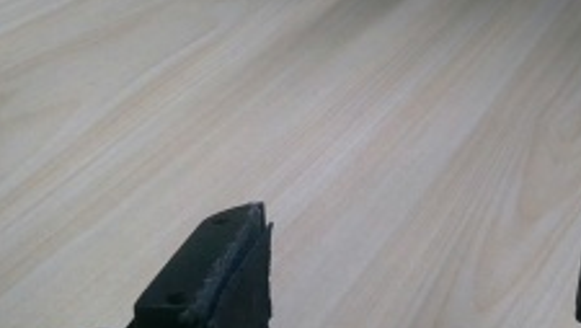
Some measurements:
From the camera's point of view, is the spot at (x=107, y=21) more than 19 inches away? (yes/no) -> no
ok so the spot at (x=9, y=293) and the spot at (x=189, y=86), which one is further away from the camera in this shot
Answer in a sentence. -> The spot at (x=189, y=86) is further away.
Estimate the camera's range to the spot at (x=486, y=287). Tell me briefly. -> Close to 7.0 inches.
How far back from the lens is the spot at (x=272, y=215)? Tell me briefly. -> 7.7 inches.
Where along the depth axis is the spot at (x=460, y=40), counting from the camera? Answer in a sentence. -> The depth is 10.6 inches.
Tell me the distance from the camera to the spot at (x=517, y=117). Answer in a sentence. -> I'd estimate 9.1 inches.
